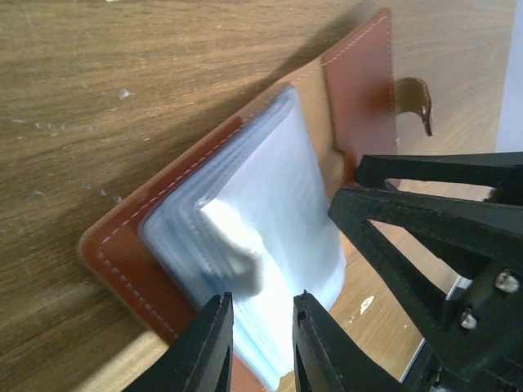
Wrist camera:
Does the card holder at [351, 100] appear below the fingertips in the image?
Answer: no
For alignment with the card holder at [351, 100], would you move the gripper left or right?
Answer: right
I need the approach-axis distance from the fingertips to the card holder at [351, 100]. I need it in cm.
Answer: about 7.9 cm
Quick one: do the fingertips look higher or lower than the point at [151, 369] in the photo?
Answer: higher
